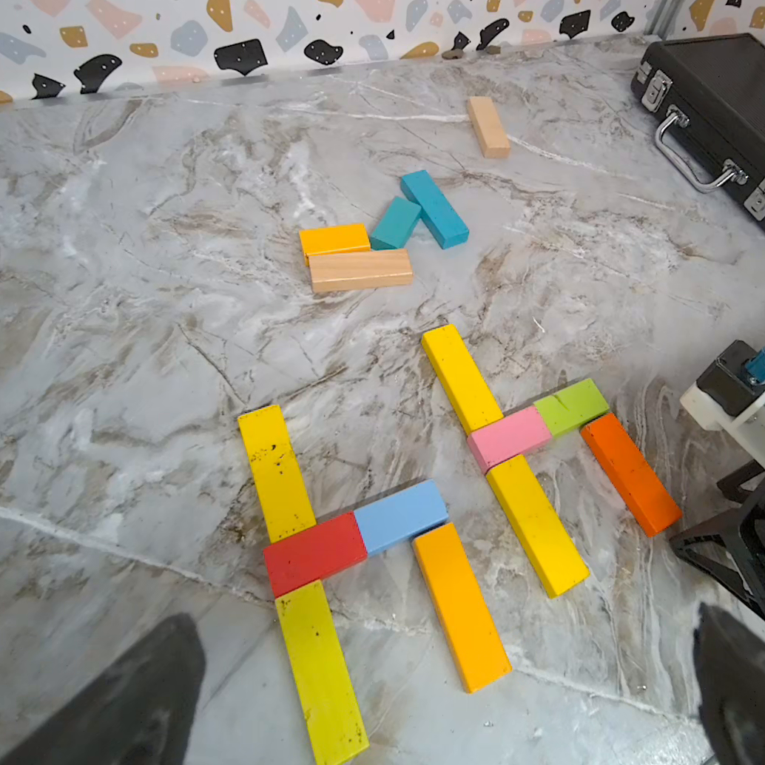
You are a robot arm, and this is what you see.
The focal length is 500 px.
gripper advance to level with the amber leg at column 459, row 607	0.151 meters
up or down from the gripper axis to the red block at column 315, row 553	Down
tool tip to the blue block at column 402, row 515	0.249 meters
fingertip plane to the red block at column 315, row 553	0.167 meters
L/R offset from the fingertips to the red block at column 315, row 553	Left by 0.082 meters
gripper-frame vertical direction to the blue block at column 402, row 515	Down
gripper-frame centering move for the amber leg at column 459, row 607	Right by 0.009 meters and down by 0.188 meters
